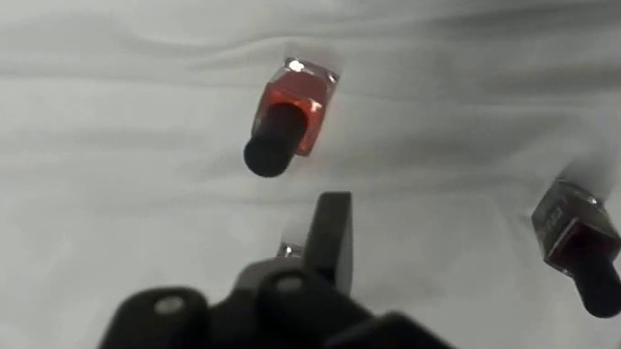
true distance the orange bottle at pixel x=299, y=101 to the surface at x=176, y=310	7 inches.
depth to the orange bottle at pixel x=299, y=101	11 inches.
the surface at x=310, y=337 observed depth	4 inches.
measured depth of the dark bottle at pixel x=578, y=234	11 inches.
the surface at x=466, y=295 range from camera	14 inches.
